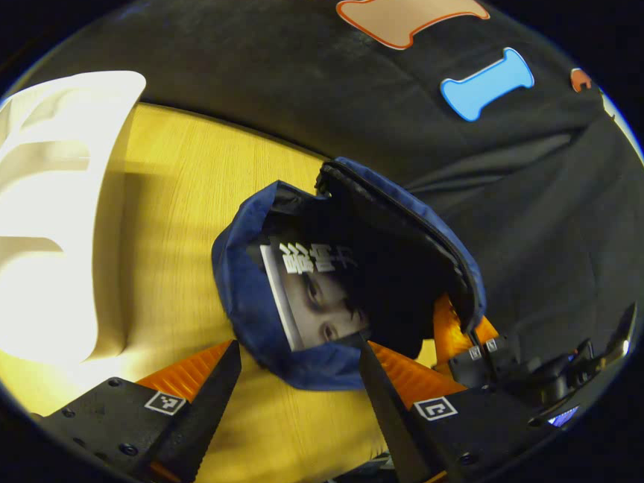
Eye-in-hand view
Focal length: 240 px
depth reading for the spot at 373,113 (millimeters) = 329
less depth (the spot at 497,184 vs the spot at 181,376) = spot at 181,376
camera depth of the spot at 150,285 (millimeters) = 213
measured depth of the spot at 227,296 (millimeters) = 239
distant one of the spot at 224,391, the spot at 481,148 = spot at 481,148
